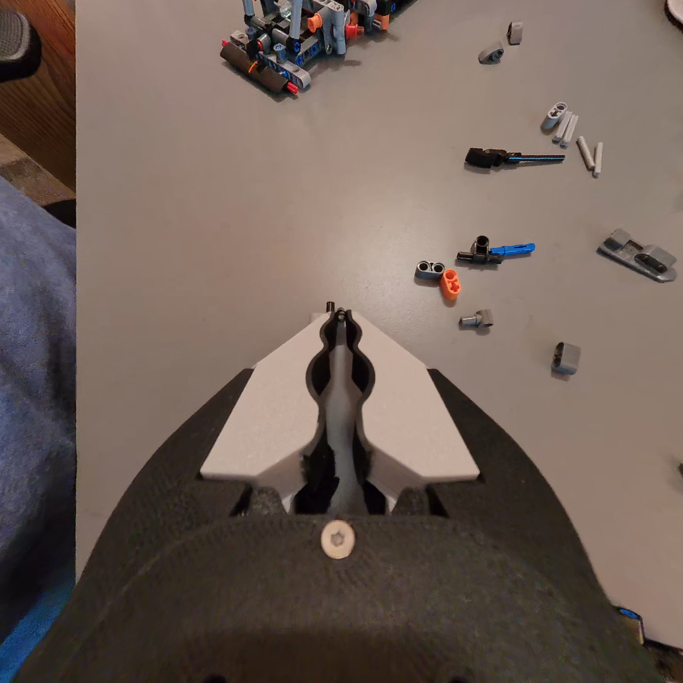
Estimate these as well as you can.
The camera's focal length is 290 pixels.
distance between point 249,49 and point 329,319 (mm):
232
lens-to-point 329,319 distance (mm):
124
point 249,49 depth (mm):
211
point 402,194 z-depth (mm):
184
